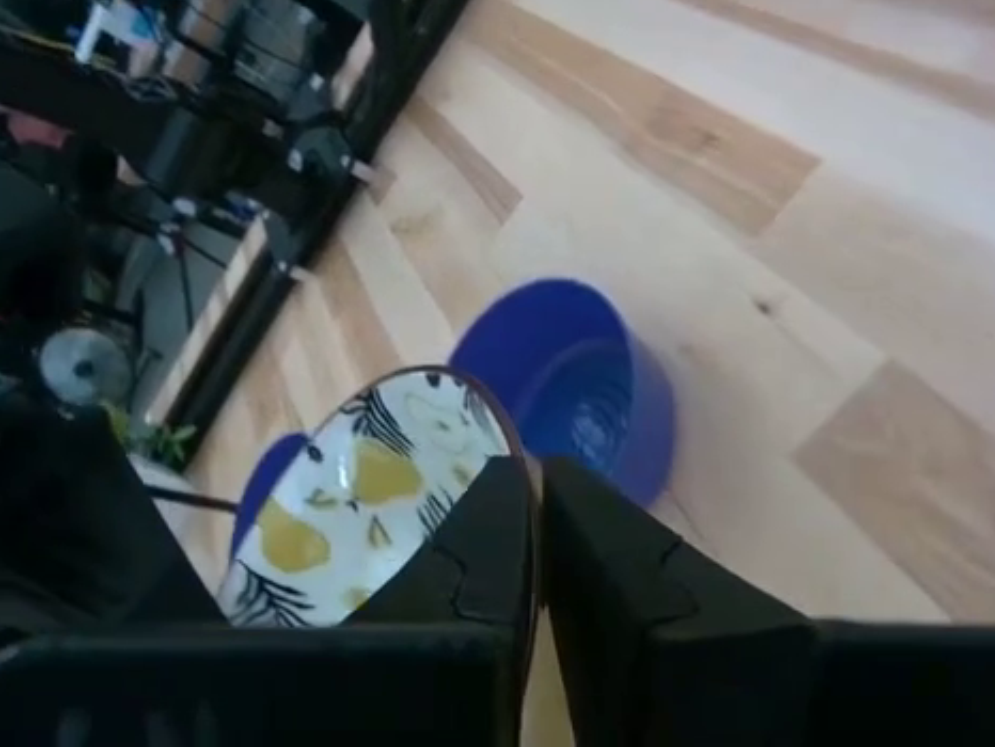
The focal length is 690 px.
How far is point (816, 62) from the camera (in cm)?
27.7
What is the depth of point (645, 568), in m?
0.069
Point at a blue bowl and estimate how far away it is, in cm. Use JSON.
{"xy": [549, 348], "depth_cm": 32.7}
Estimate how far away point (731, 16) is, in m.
0.321
